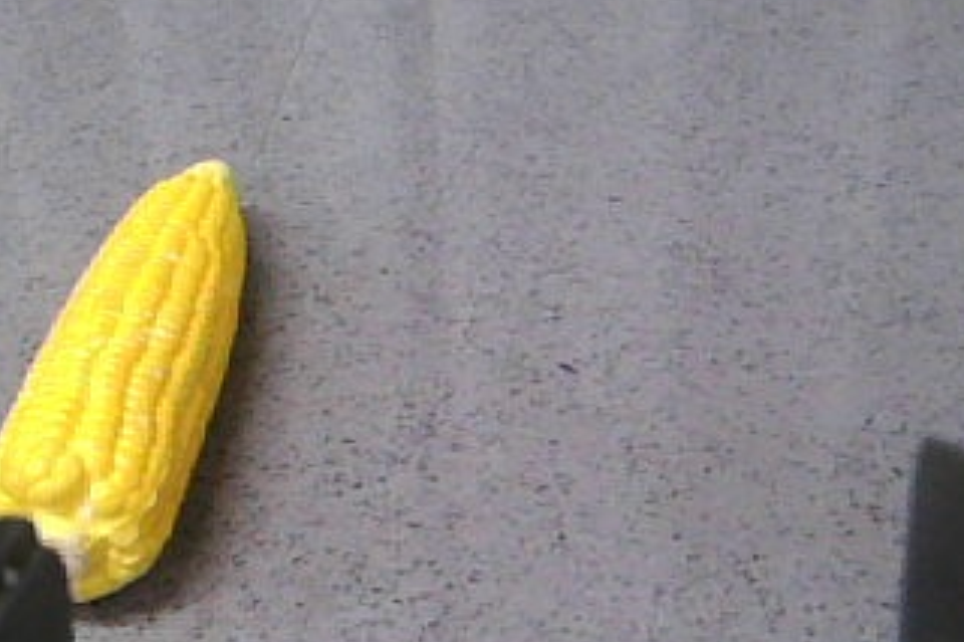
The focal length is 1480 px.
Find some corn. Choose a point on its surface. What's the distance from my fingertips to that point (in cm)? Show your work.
Where the fingertips would meet: at (504, 613), depth ~ 11.7 cm
Corn: at (97, 444), depth ~ 35.9 cm
Forward = object depth - fingertip depth = 35.9 - 11.7 = 24.2 cm
Right of the fingertips ~ -9.2 cm
Down from the fingertips ~ 2.6 cm
Straight-line distance = sqrt(forward**2 + right**2 + down**2) = sqrt(24.2**2 + (-9.2)**2 + 2.6**2) = 26.0 cm
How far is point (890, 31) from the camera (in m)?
0.627
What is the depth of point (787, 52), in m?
0.614
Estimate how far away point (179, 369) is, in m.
0.393
